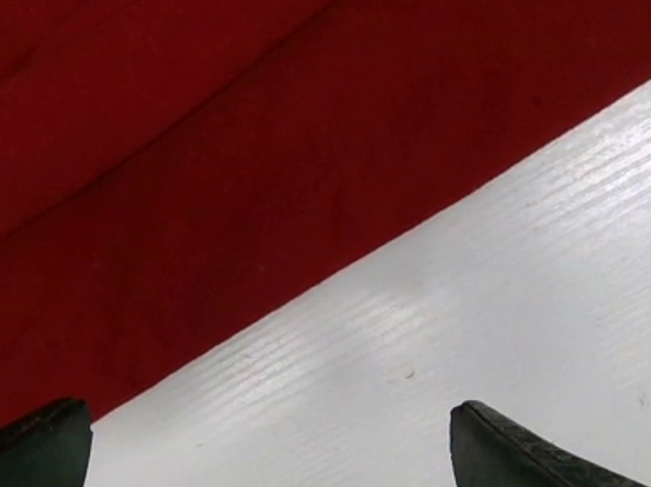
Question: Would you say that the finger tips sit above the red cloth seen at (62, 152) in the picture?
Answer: no

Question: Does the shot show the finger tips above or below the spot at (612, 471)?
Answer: above

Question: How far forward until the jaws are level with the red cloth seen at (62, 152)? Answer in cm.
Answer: 7.9cm

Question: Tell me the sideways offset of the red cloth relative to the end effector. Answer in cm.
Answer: 6.1cm to the left

